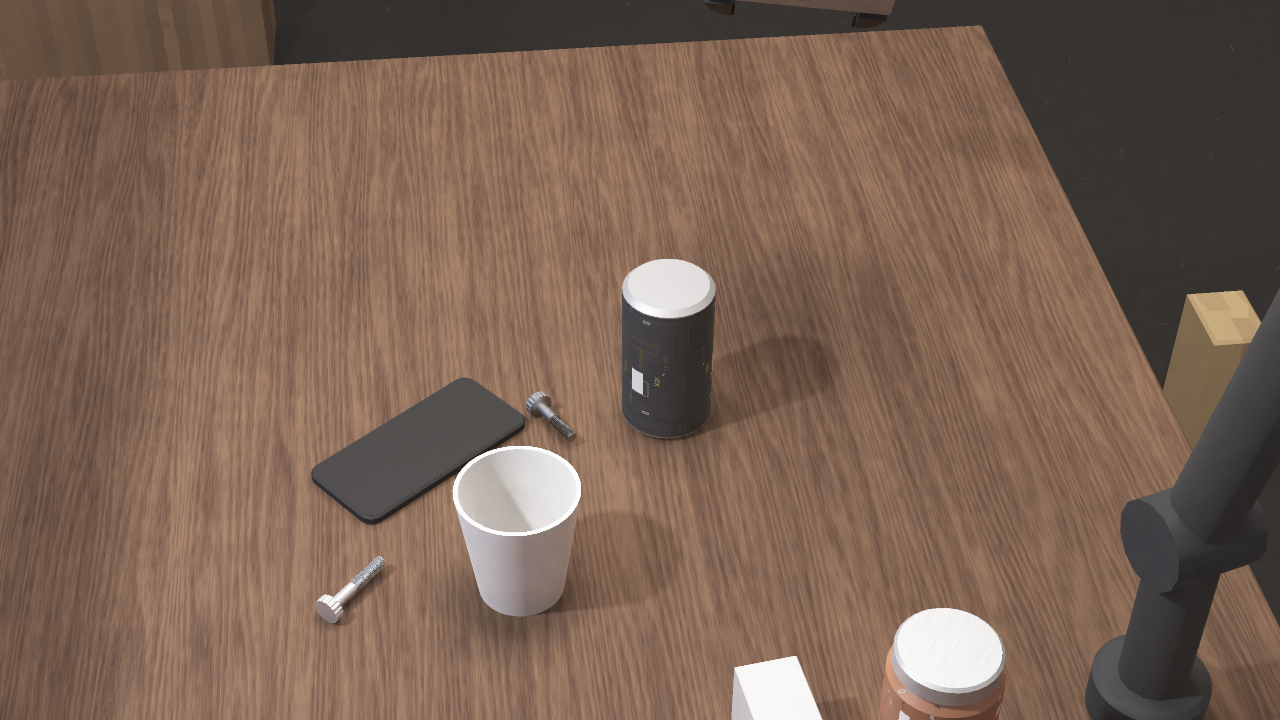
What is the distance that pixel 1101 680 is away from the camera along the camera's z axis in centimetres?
117.3

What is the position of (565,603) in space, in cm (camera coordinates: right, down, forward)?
(-5.0, 16.3, 126.5)

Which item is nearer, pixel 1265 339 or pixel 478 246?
pixel 1265 339

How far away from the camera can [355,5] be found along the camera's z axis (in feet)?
11.023

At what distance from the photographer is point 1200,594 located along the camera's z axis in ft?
3.607

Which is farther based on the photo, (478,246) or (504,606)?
(478,246)

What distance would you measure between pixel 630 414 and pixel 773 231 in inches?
10.76

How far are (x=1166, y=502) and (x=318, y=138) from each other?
2.920 feet

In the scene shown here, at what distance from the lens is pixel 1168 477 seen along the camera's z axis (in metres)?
1.361

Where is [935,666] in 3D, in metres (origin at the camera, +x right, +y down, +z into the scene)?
(0.164, 0.170, 1.045)

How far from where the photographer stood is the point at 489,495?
126.0cm

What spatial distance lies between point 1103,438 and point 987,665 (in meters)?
0.392

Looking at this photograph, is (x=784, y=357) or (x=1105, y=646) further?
(x=784, y=357)

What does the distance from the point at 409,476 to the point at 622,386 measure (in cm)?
16.9

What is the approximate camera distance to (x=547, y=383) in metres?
1.434

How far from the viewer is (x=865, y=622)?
4.113 ft

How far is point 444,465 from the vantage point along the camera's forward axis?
4.440 feet
